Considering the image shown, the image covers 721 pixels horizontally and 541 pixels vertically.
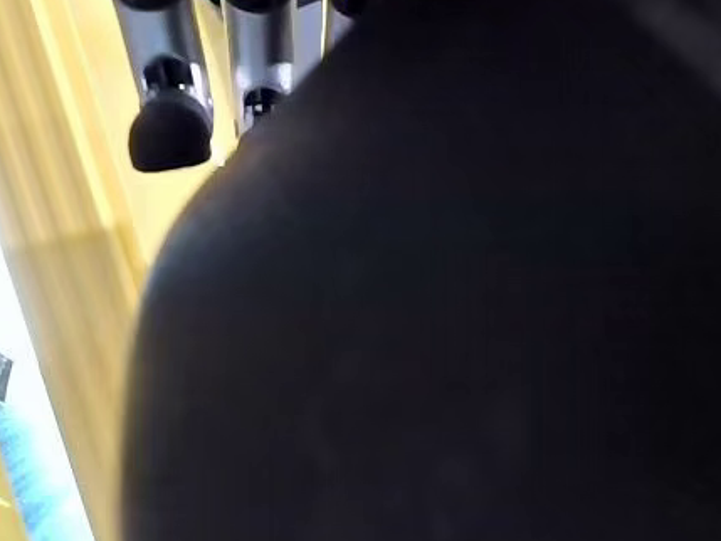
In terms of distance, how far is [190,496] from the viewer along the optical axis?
0.073 m

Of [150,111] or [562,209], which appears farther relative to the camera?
[150,111]

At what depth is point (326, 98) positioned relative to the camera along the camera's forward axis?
7.7 cm

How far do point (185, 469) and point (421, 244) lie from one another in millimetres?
45

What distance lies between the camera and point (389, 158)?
7.1cm

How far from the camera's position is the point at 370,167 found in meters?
0.071

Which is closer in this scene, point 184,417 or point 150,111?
point 184,417

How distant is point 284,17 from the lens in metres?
0.121

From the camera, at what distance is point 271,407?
6.7 centimetres

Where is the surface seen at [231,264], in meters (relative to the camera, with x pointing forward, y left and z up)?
(0.068, 0.017, 0.001)

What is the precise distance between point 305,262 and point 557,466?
36 mm

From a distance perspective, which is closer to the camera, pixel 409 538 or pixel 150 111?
pixel 409 538

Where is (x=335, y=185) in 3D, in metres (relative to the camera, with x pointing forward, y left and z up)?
(0.071, 0.004, 0.012)

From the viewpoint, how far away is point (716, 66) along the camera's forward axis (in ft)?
0.241

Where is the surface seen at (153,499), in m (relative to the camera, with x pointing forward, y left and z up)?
(0.073, 0.030, -0.033)

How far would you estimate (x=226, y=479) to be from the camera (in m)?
0.072

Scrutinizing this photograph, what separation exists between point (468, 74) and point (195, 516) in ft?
0.235

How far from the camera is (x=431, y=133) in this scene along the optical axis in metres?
0.070

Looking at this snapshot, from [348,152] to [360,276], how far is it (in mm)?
21

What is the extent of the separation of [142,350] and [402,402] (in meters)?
0.036
